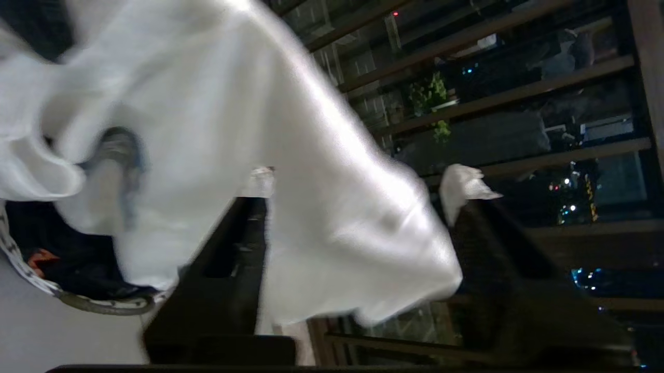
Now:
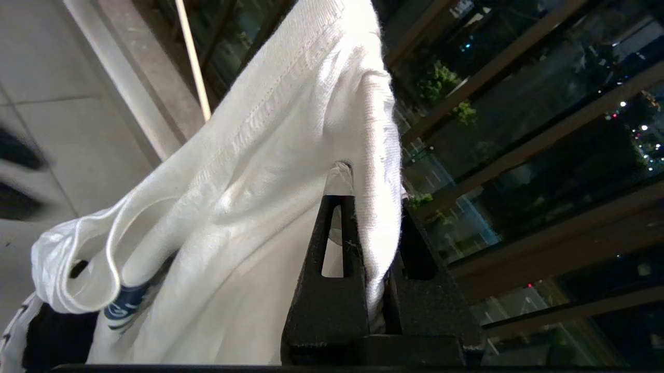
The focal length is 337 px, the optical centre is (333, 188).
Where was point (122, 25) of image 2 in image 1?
out of view
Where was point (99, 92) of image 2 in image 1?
out of view
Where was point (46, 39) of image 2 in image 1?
out of view
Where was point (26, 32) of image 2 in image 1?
out of view
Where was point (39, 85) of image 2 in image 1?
out of view
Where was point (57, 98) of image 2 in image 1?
out of view
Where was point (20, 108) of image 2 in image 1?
out of view
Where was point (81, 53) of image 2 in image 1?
out of view
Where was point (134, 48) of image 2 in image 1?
out of view
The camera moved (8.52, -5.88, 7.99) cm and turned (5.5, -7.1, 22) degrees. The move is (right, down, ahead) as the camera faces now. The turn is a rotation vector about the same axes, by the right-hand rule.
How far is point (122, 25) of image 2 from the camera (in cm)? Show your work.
In image 1: out of view, so can't triangulate
Depth ≈ 97.0 cm
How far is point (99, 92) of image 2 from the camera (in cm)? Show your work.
In image 1: out of view, so can't triangulate
Depth ≈ 110.4 cm
